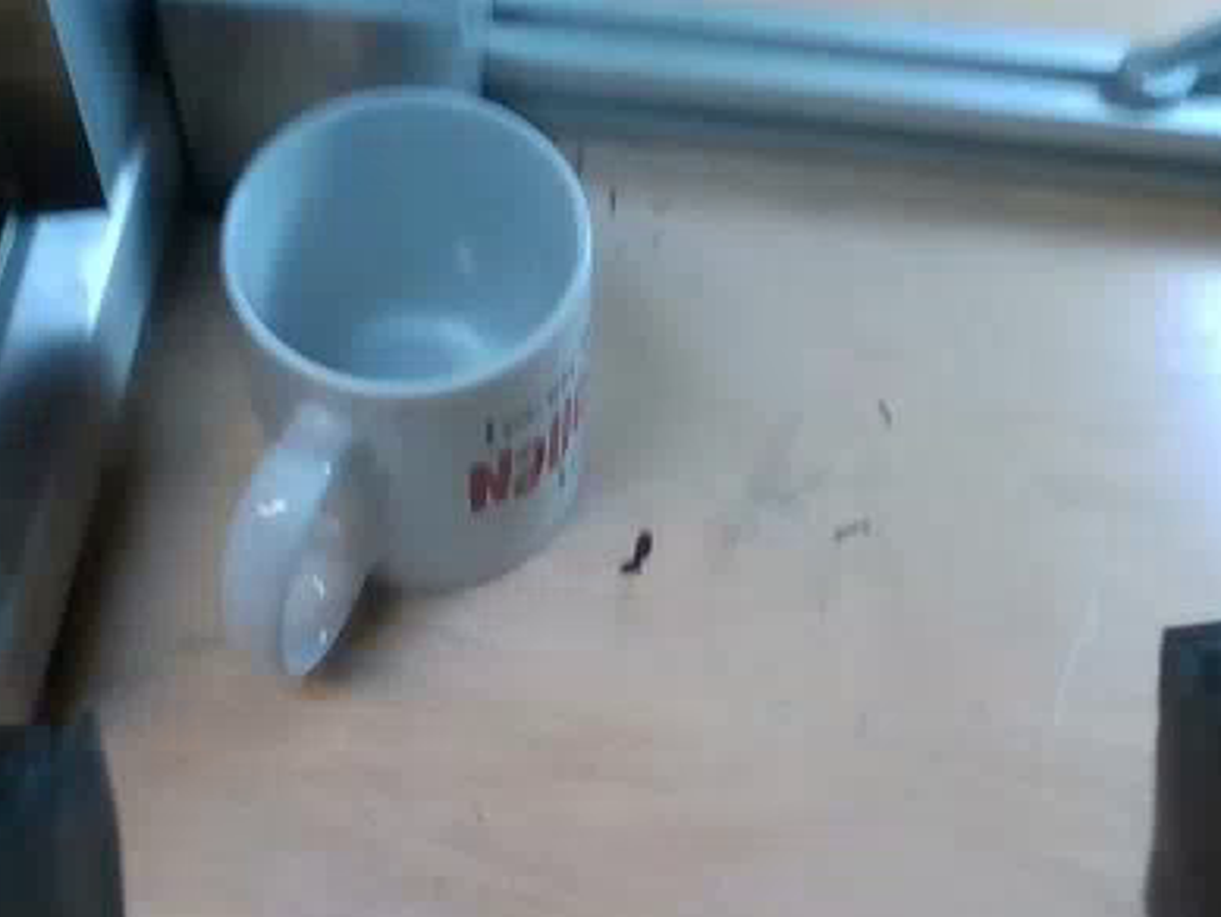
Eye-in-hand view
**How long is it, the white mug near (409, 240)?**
12.1 cm

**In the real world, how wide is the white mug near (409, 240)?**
7.6 cm

